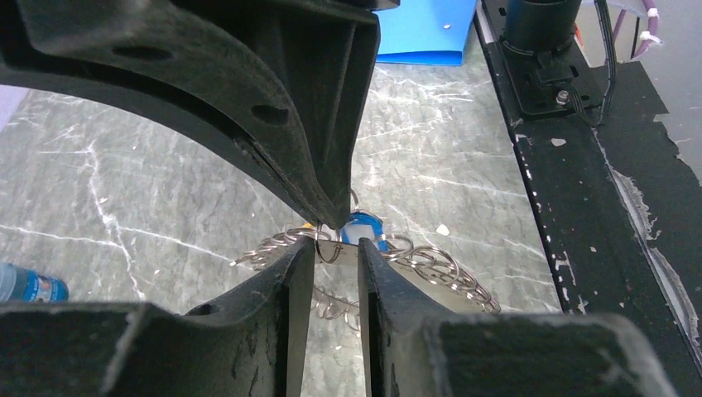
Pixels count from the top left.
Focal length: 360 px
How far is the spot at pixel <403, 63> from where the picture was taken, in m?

0.409 meters

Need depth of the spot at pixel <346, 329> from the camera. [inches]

10.9 inches

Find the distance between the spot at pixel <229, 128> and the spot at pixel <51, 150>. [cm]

55.4 centimeters

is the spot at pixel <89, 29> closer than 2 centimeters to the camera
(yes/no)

No

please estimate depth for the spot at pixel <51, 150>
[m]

0.490 meters

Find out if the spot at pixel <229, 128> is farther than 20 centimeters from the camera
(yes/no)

No

